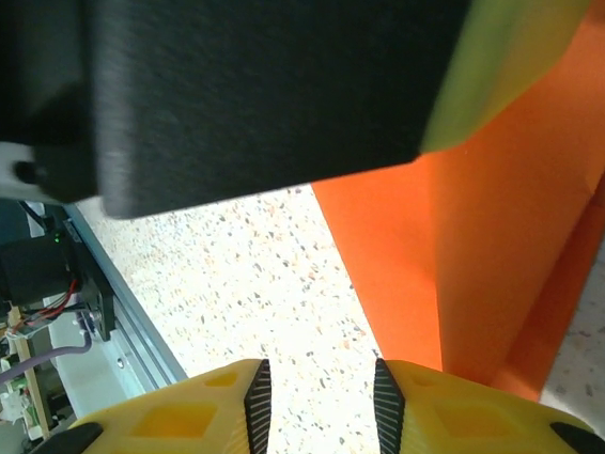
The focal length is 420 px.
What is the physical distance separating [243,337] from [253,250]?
0.167ft

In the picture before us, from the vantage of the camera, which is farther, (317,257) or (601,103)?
(317,257)

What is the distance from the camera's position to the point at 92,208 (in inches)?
14.54

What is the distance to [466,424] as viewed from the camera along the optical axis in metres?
0.07

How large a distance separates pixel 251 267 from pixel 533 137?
124mm

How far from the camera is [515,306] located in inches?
3.61

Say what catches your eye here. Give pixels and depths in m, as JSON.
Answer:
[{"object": "rail", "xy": [123, 316], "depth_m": 0.369}]

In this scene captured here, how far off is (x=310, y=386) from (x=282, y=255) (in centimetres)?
5.3

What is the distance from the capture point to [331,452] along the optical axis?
16.4 centimetres

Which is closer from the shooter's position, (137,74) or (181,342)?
(137,74)

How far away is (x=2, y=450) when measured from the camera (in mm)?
2499

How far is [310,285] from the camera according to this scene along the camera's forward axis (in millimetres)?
150

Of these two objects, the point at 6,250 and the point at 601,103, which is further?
the point at 6,250

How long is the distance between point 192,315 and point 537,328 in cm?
19.4

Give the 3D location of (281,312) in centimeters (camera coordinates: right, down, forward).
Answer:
(-0.8, 3.4, 16.9)

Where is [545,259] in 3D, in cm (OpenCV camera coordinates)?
(5.0, 0.7, 8.4)

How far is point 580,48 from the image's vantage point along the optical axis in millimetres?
70

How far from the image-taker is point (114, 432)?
0.06m
